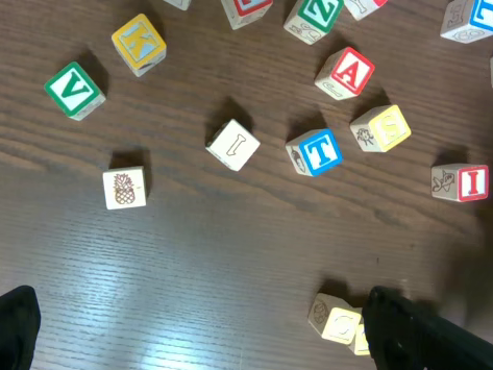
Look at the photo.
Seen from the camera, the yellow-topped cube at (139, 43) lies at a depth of twenty-five centimetres.
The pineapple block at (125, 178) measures three centimetres across.
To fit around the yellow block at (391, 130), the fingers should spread three centimetres.
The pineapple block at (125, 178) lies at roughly twenty-six centimetres from the camera.
